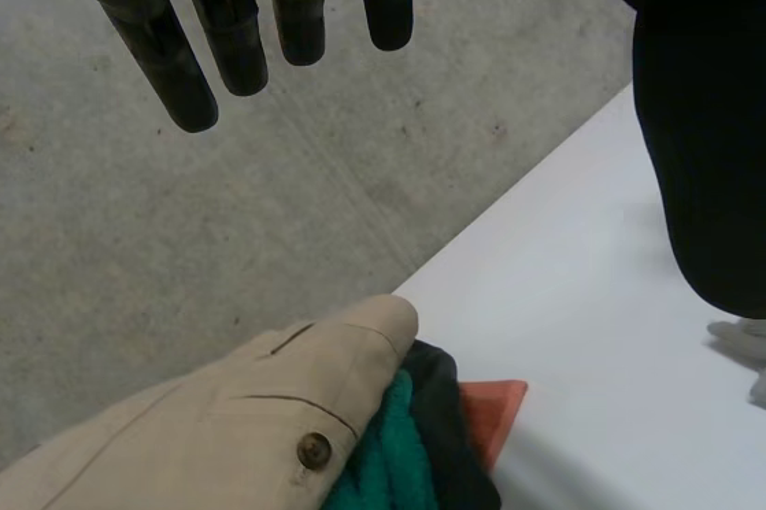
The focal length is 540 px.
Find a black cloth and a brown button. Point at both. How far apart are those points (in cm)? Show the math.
Black cloth: at (469, 503), depth: about 27.0 cm
Brown button: at (314, 448), depth: about 23.2 cm
Gap across the image: about 8.3 cm
Depth gap = 27.0 - 23.2 = 3.8 cm
Straight-line distance = sqrt(gap across the image^2 + depth gap^2) = sqrt(8.3^2 + 3.8^2) = 9.1 cm
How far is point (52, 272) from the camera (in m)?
0.562
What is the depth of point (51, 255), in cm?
56.0
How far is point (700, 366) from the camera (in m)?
0.280
